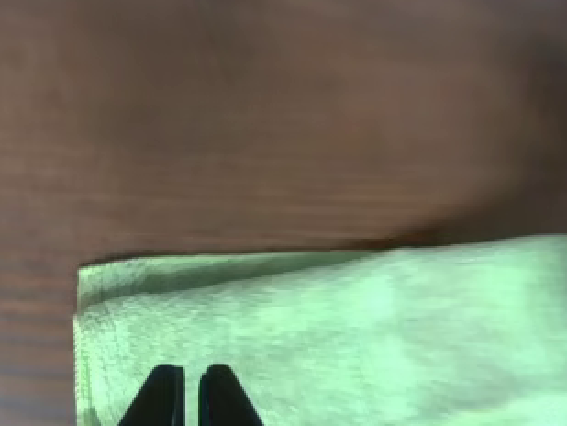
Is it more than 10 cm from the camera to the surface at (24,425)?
yes

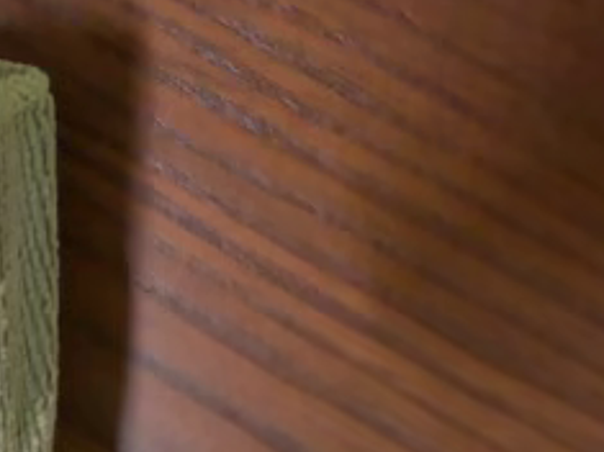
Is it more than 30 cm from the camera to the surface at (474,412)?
no

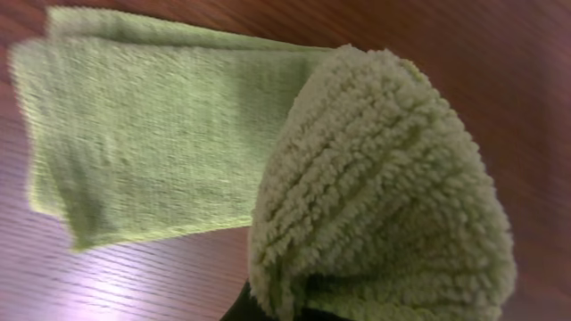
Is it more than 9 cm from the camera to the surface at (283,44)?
yes

